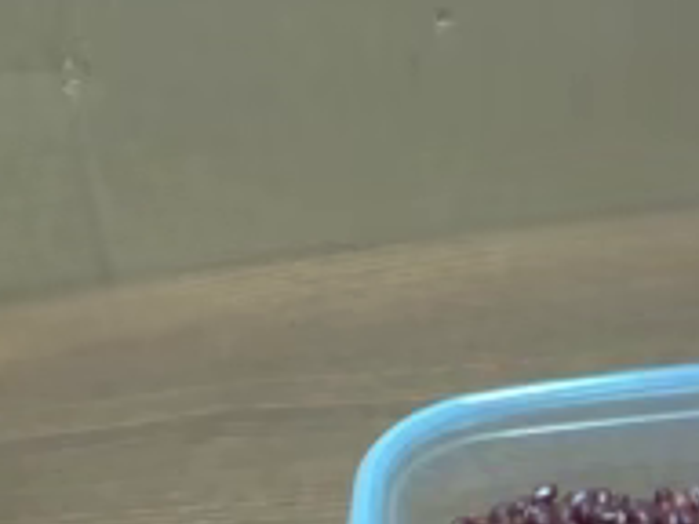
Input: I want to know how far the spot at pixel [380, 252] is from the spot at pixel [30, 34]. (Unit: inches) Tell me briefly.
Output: They're about 8.4 inches apart.
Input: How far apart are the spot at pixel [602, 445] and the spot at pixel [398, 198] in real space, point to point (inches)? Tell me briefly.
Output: Just about 11.6 inches.
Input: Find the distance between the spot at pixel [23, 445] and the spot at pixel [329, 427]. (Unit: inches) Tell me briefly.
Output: Around 5.3 inches.
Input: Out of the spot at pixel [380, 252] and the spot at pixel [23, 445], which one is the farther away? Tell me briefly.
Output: The spot at pixel [380, 252] is more distant.
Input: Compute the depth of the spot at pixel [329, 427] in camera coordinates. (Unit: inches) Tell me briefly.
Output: The depth is 18.9 inches.
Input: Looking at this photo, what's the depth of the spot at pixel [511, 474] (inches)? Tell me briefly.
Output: Somewhere near 13.6 inches.
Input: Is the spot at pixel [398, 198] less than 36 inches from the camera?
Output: yes
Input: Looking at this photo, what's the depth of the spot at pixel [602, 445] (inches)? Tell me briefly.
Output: It's roughly 13.6 inches from the lens.
